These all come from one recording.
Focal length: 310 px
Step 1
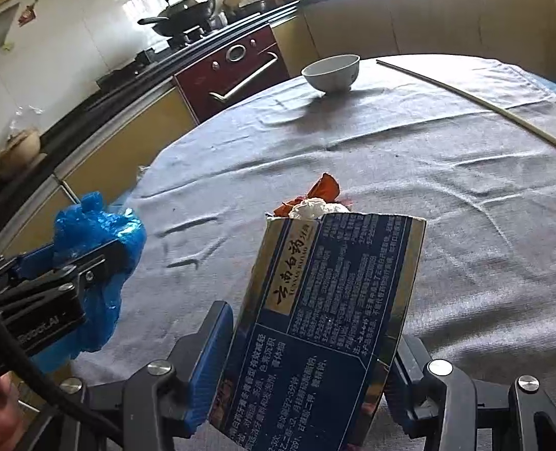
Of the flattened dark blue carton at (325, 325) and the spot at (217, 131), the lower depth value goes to the flattened dark blue carton at (325, 325).
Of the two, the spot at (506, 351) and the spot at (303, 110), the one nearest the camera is the spot at (506, 351).
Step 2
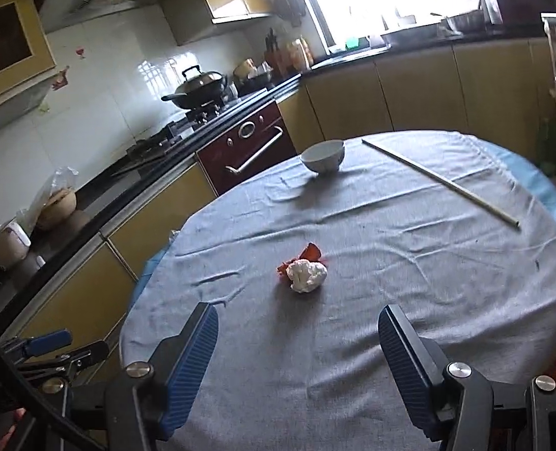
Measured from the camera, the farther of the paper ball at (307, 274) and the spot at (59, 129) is the spot at (59, 129).
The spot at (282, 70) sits 204.4 centimeters from the camera.
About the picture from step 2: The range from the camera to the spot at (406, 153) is 68.4 centimeters.
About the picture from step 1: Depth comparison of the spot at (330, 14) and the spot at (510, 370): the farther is the spot at (330, 14).
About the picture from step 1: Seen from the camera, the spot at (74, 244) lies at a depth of 17.3 centimeters.
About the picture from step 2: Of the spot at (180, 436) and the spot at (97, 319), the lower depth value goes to the spot at (180, 436).
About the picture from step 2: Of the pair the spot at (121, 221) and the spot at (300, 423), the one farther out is the spot at (121, 221).
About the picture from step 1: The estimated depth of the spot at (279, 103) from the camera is 62.5 centimeters.
